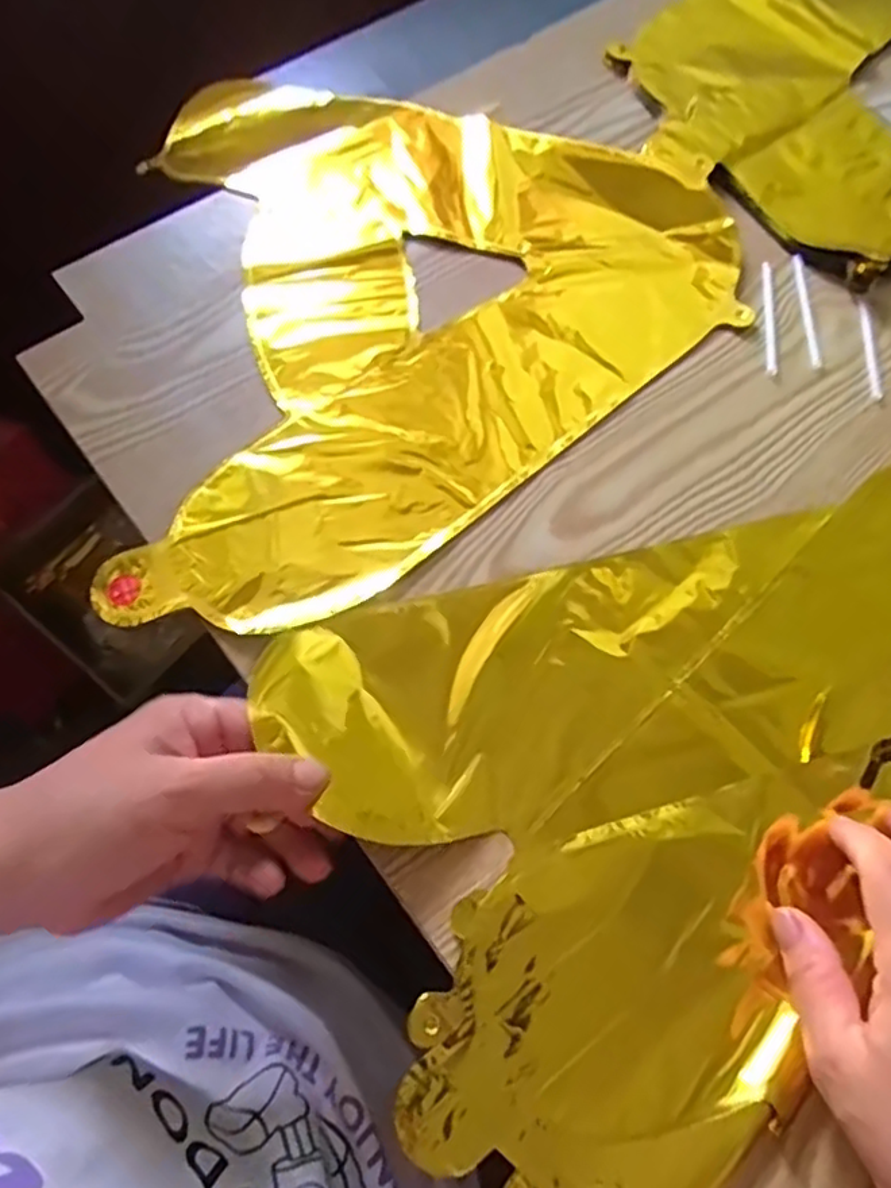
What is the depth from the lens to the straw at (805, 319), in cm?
43.6
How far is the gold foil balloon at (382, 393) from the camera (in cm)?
43.1
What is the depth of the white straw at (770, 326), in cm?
43.2
